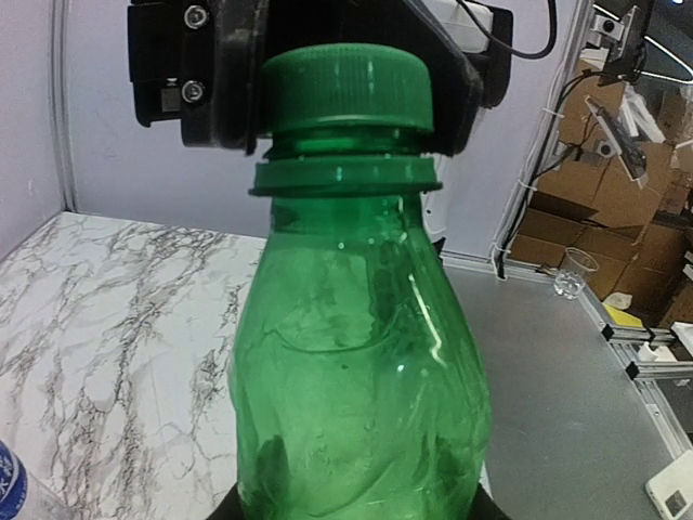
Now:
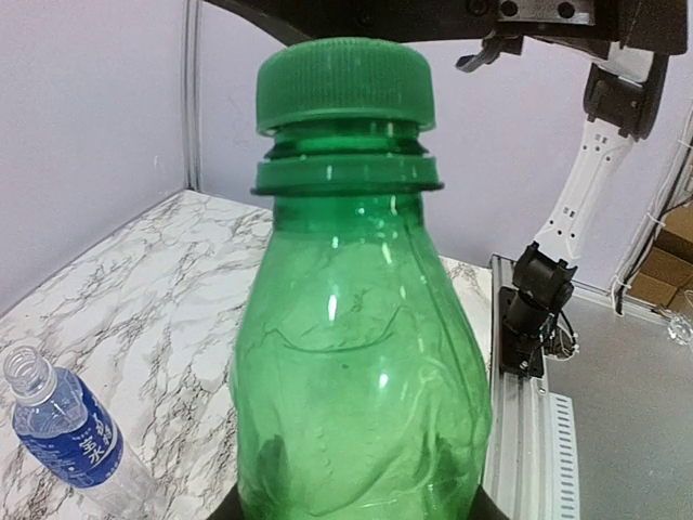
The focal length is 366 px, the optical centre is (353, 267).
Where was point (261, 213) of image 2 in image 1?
[136, 227]
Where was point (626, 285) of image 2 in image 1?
[505, 250]
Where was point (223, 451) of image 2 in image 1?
[126, 467]
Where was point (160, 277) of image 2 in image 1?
[45, 305]
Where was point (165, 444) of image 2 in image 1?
[72, 471]
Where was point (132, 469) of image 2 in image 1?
[45, 501]
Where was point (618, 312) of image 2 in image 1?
[501, 277]
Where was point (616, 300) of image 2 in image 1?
[498, 266]
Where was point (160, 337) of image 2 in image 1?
[52, 365]
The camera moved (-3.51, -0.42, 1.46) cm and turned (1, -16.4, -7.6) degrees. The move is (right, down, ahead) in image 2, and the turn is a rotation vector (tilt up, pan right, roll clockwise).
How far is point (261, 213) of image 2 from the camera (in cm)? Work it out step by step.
Same point in image 1: (136, 227)
Lens distortion: too large to triangulate
Estimated depth ≈ 73.5 cm
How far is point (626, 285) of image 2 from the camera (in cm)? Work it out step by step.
Same point in image 1: (505, 250)
Lens distortion: too large to triangulate
Estimated depth ≈ 62.4 cm
